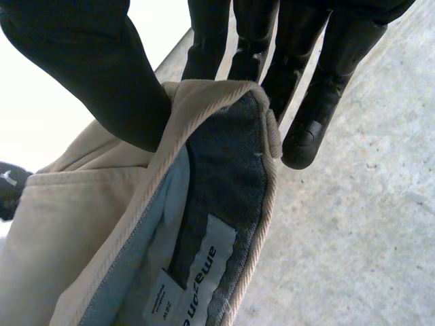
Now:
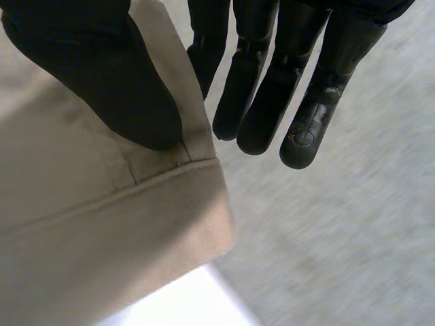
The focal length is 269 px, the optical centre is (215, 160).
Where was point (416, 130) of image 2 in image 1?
[401, 231]
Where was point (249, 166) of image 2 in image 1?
[274, 265]
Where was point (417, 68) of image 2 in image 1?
[392, 183]
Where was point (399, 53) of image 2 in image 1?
[376, 172]
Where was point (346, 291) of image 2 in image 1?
out of view
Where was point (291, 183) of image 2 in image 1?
[308, 278]
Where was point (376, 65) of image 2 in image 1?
[360, 182]
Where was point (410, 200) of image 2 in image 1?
[409, 291]
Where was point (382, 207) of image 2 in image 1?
[386, 297]
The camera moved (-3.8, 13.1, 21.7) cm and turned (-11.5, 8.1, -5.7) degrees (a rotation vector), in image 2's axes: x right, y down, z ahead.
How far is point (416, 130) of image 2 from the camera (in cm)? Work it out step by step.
Same point in image 1: (401, 231)
Lens distortion: small
Corrected for the turn = (401, 231) rotated by (11.5, -8.1, 5.7) degrees = (340, 186)
Parallax in x = 340 - 416 = -76 px
Pixels from centre = 340 - 215 = 125 px
Depth = (focal length * move right - pixels from centre * move ahead) / parallax = (269 * (-3.8) - 125 * 21.7) / (-76) = (-1022.2 - 2712.5) / (-76) = -3734.7 / (-76) = 49.1 cm
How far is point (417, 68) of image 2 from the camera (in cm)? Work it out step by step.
Same point in image 1: (392, 183)
Lens distortion: small
Corrected for the turn = (392, 183) rotated by (11.5, -8.1, 5.7) degrees = (341, 143)
Parallax in x = 341 - 417 = -76 px
Pixels from centre = 341 - 215 = 126 px
Depth = (focal length * move right - pixels from centre * move ahead) / parallax = (269 * (-3.8) - 126 * 21.7) / (-76) = (-1022.2 - 2734.2) / (-76) = -3756.4 / (-76) = 49.4 cm
